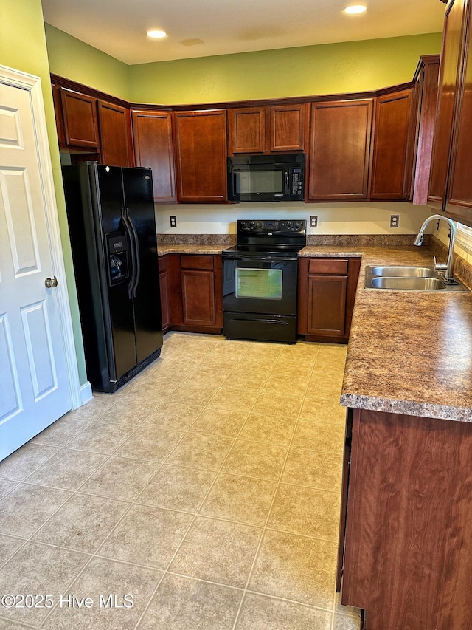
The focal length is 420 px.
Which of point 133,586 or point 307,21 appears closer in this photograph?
point 133,586

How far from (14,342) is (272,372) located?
6.19 ft

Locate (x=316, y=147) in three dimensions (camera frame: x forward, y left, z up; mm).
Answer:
(3822, -720, 1507)

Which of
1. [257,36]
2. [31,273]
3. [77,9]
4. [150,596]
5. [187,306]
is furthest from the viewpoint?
[187,306]

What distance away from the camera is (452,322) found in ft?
5.83

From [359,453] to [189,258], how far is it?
3.25 meters

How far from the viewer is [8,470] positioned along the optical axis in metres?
2.27

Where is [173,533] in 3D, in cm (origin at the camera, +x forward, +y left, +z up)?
(181, 27, -93)

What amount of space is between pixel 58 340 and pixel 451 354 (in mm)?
2287

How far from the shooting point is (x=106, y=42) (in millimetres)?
3668

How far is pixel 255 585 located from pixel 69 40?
403cm

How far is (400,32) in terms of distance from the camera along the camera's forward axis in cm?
356

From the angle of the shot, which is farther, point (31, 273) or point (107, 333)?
point (107, 333)

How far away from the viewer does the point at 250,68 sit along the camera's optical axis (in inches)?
160

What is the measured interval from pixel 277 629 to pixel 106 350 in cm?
212

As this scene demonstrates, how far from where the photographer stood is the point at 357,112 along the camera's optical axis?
3.68 meters

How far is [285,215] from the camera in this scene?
4344 millimetres

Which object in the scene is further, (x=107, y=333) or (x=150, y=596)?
(x=107, y=333)

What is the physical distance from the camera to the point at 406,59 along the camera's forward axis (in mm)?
3684

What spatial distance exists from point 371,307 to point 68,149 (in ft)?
8.49

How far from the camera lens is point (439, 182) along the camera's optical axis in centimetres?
191

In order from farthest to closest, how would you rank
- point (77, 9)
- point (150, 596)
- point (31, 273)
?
point (77, 9) → point (31, 273) → point (150, 596)

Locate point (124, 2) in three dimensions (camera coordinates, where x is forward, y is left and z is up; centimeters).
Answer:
(291, 77, 214)
